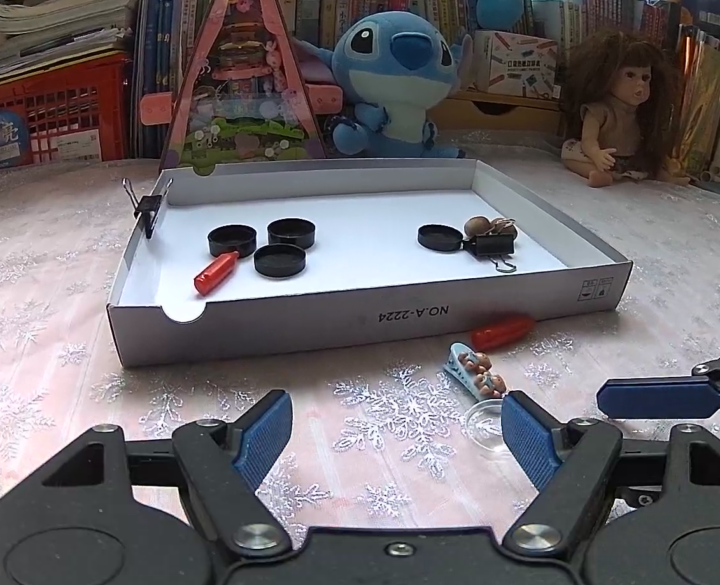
Input: Estimate how far from the lens the spot at <331, 265> is. Use a full sentence.
Output: The camera depth at the spot at <331, 265> is 12.3 inches.
Input: Estimate how far from the lens the spot at <392, 218> is. Use a full sentence.
Output: The camera depth at the spot at <392, 218> is 15.4 inches.
Input: Estimate how far from the lens the spot at <564, 338> is. Use a full sentence.
Output: The camera depth at the spot at <564, 338> is 10.0 inches.
Input: Estimate how far from the lens the spot at <555, 228> is. Use a full sentence.
Output: The camera depth at the spot at <555, 228> is 13.6 inches.
Input: Estimate how far from the lens the spot at <74, 277> is. Use a full sentence.
Output: The camera depth at the spot at <74, 277> is 11.1 inches.
Input: Estimate how far from the lens the spot at <548, 374> is. Use a full sentence.
Output: The camera depth at the spot at <548, 374> is 8.9 inches.
Input: What's the z-distance of the spot at <281, 144> from the camera? Use a full sentence.
Output: Looking through the camera, the spot at <281, 144> is about 19.4 inches away.
